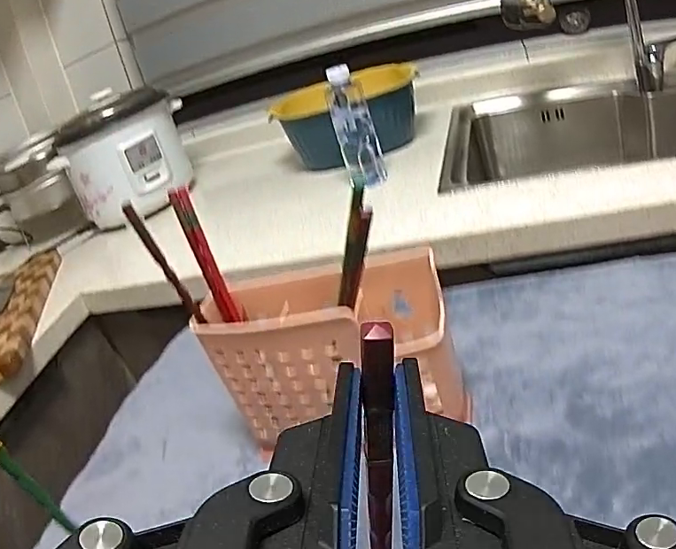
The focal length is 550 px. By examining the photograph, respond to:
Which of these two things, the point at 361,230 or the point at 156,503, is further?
the point at 156,503

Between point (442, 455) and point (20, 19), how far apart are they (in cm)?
148.0

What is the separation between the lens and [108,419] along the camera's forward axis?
84.2 centimetres

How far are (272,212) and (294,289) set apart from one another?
41.7 cm

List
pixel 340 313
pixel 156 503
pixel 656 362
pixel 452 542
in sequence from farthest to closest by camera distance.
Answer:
pixel 156 503, pixel 656 362, pixel 340 313, pixel 452 542

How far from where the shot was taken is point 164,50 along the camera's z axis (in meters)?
1.216

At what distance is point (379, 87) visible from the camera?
100.7cm

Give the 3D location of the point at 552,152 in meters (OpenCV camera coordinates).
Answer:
(0.419, -0.237, 1.001)

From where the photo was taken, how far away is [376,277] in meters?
0.416

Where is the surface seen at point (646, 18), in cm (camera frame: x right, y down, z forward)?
(65.5, -54.7, 94.8)

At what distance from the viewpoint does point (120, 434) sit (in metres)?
0.558

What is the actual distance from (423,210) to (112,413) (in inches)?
24.05

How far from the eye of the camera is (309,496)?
0.275 feet

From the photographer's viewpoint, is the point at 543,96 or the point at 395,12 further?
the point at 395,12

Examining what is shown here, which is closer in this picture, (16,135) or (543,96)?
(543,96)

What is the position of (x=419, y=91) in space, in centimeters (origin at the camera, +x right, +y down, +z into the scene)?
(16.7, -38.1, 109.3)

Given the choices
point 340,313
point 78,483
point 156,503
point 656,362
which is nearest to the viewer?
point 340,313

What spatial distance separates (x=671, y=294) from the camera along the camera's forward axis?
461 mm

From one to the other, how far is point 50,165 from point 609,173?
963mm

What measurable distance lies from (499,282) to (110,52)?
3.693ft

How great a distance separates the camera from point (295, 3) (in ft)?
3.587

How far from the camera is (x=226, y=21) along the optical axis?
114.6 cm

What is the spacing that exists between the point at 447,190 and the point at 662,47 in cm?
56.3
